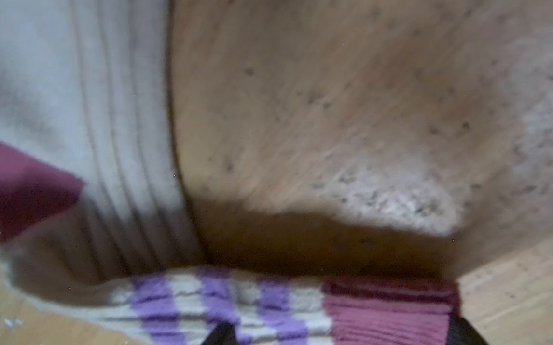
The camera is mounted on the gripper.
Looking at pixel <381, 69> and pixel <3, 47>, what sits nearer the lens is pixel <381, 69>.
Checking pixel <434, 17> against pixel <196, 35>, the one with less depth is pixel <434, 17>.
The distance from the camera to pixel <165, 189> is twelve centimetres.
Along the camera's viewing axis, pixel <460, 76> is seven centimetres out.
Pixel <4, 104> appears at a camera distance of twelve centimetres.
The estimated distance from pixel <165, 189> to pixel <460, 76> is ten centimetres.
